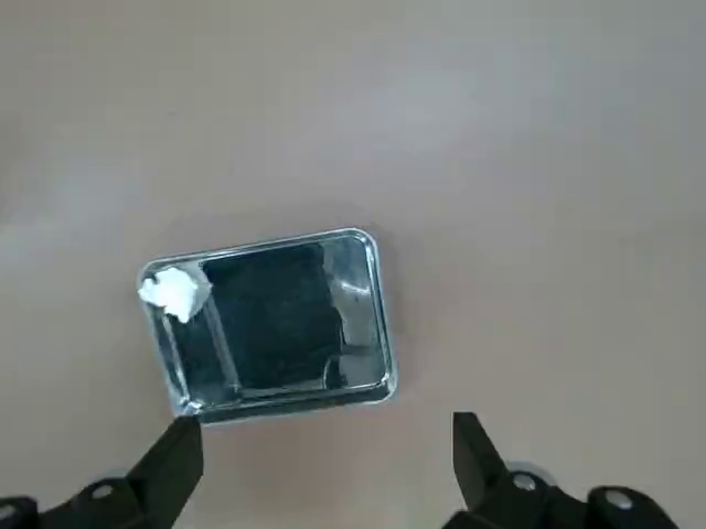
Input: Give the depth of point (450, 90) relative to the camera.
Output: 42.9cm
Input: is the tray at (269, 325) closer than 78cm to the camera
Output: yes
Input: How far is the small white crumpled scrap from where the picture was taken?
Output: 47.6cm
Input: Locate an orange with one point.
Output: not in the image
